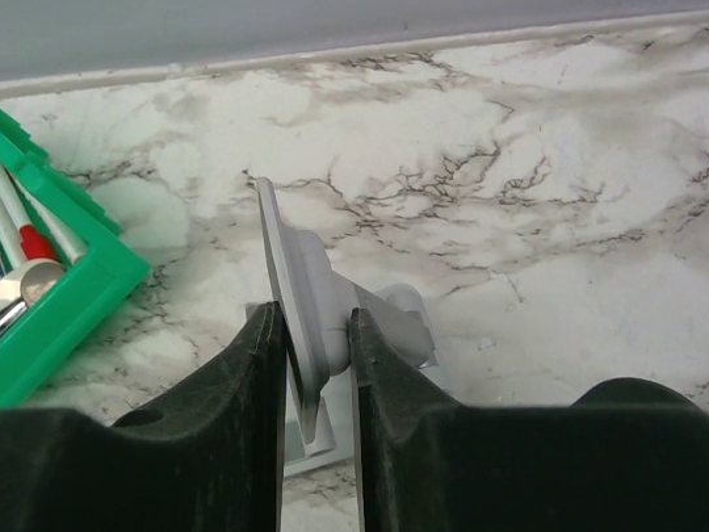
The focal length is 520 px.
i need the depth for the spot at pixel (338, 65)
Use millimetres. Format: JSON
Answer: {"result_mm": 325}
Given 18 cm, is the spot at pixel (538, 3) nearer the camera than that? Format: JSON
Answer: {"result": false}
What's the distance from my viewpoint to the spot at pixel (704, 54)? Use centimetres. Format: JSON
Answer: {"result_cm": 28.0}
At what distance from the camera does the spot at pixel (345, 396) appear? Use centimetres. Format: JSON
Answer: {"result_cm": 23.8}
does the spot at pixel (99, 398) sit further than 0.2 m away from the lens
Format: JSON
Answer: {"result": true}
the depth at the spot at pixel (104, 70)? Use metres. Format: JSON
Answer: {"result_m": 0.367}
